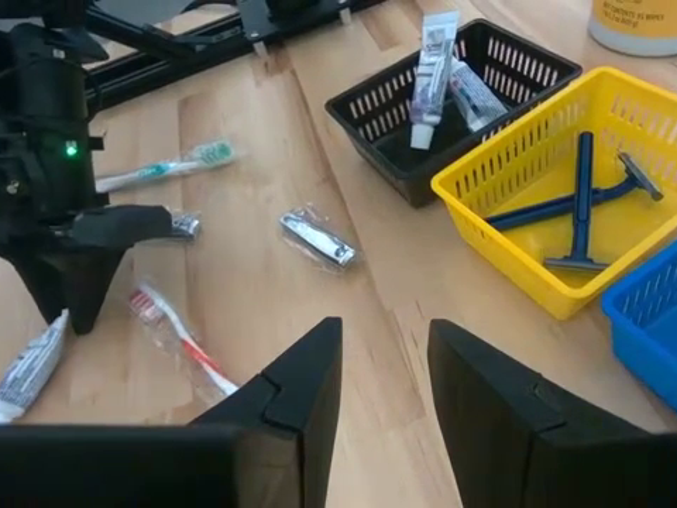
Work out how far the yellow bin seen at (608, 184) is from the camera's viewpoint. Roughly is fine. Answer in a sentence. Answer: It's about 12in away.
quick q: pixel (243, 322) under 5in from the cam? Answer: no
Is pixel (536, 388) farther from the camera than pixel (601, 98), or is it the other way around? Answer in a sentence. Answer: I'd go with pixel (601, 98).
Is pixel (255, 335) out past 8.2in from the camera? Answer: yes
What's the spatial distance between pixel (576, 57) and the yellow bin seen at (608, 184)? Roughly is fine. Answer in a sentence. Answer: I get 6in.
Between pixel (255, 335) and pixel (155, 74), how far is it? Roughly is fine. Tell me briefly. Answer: About 15in, straight-line.
